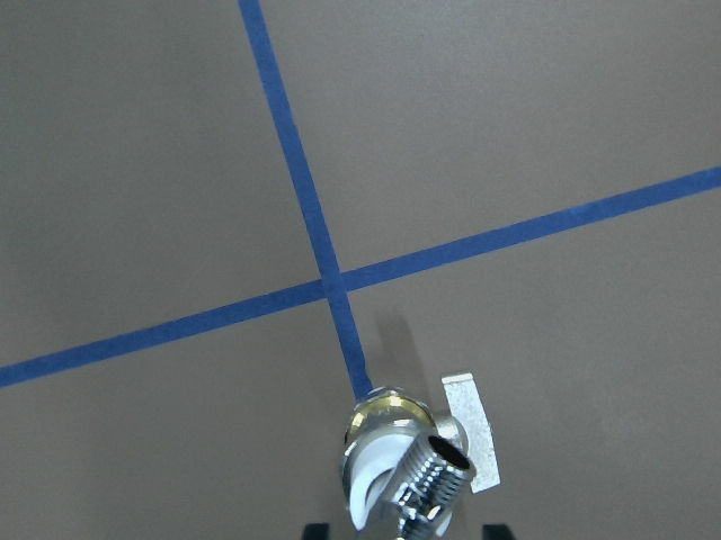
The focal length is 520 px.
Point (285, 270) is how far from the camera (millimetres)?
261 mm

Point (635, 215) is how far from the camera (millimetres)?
256 mm

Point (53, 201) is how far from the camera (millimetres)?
264 mm

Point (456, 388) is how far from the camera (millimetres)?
259 mm

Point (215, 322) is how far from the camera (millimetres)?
262 mm

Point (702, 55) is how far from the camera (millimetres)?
255 mm

